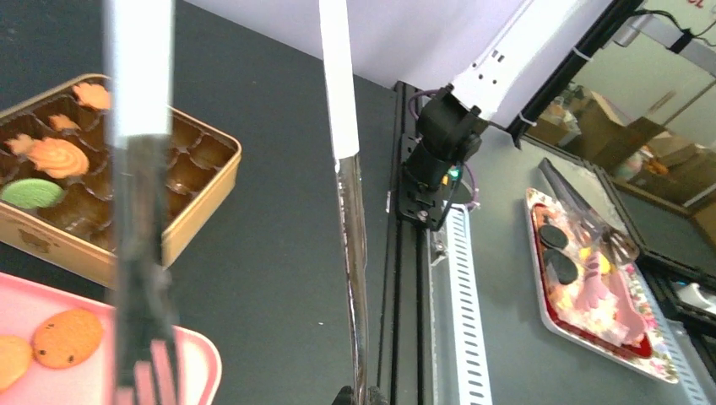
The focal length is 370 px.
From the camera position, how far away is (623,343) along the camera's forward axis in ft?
1.518

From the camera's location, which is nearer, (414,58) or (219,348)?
(219,348)

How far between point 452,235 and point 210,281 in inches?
12.87

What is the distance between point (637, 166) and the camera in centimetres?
294.4

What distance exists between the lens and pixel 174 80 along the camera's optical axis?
51.5 cm

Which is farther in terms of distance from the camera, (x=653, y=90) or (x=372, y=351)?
(x=653, y=90)

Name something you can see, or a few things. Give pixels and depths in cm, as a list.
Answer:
- green cookie (29,192): 29.3 cm
- slotted rail (460,321): 42.8 cm

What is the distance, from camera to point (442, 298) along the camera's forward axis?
44.1 cm

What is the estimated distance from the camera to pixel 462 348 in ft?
1.328

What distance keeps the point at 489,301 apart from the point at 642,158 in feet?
10.726

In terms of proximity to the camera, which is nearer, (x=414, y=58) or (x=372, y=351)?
(x=372, y=351)

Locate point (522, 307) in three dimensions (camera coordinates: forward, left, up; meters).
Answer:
(0.484, -0.213, -0.135)

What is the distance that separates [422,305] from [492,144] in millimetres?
464

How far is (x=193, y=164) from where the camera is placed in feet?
1.227

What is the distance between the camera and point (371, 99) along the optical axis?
70.3cm

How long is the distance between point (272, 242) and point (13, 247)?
217 millimetres

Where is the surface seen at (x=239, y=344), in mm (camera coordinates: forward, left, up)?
(321, 107, -122)

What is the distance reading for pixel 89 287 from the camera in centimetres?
30.4
